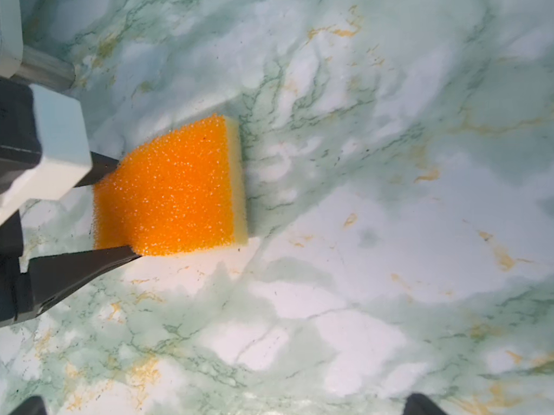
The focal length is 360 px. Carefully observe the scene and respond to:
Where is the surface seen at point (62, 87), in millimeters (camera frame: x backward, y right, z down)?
(-288, -184, -97)

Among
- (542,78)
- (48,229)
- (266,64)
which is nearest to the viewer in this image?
(542,78)

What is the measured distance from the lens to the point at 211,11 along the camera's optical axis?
9.03 inches

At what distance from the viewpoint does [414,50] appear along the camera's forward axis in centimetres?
17.8

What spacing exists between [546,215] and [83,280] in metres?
0.210

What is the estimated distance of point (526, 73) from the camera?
0.525 feet

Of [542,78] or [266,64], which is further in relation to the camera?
[266,64]

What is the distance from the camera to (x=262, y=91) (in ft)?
0.688

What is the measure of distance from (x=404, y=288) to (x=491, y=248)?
0.036m

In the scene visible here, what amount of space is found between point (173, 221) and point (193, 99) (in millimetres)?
79

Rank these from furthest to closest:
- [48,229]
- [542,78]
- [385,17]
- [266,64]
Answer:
1. [48,229]
2. [266,64]
3. [385,17]
4. [542,78]

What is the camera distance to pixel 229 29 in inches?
8.78

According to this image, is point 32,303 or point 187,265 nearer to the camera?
point 32,303

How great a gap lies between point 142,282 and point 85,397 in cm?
10.5

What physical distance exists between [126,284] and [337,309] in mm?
150

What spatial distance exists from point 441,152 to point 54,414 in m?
0.327

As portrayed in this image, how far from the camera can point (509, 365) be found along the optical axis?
6.13 inches

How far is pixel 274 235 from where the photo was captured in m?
0.201

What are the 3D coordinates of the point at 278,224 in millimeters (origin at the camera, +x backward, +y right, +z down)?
(-200, 0, 9)

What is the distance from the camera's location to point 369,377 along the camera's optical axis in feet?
0.578

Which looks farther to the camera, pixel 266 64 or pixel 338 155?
pixel 266 64

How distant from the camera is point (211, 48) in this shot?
22.8 centimetres

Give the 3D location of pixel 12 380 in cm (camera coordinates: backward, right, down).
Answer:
(-30.4, -24.5, 15.1)
